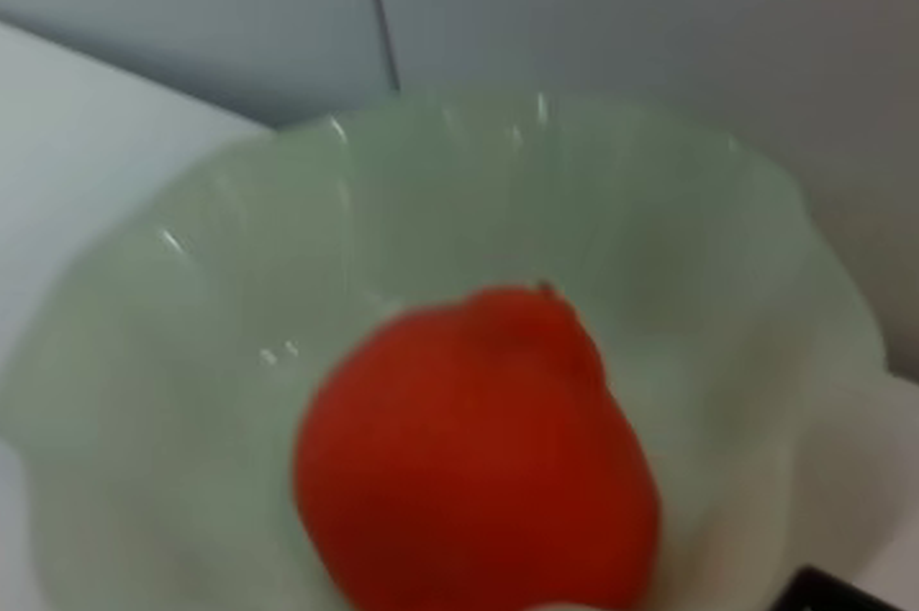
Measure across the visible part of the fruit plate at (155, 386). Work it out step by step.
True size ≈ 21.2 cm
Edge pixels: (30, 514), (847, 279)
Apparent size = √((847 - 30)² + (514 - 279)²) = 850 px
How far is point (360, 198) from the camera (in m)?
0.490
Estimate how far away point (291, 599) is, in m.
0.389
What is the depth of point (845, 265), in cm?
42.3
